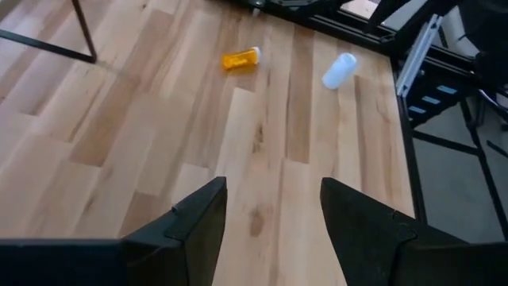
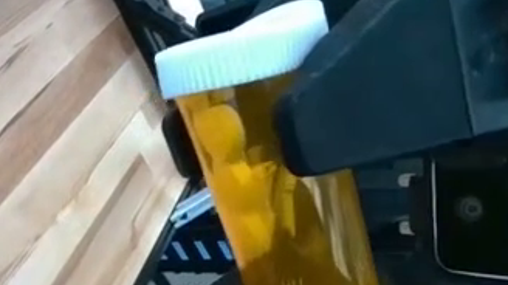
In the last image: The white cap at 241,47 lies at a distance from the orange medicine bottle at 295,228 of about 1.2in.
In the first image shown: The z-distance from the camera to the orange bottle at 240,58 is 16.6in.
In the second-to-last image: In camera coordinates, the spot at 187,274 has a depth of 2.4in.
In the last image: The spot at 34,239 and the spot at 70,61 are 7.2in apart.
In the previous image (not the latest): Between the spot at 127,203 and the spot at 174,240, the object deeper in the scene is the spot at 127,203.
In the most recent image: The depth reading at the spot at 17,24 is 18.6in.
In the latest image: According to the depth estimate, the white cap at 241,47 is 3.4in from the camera.
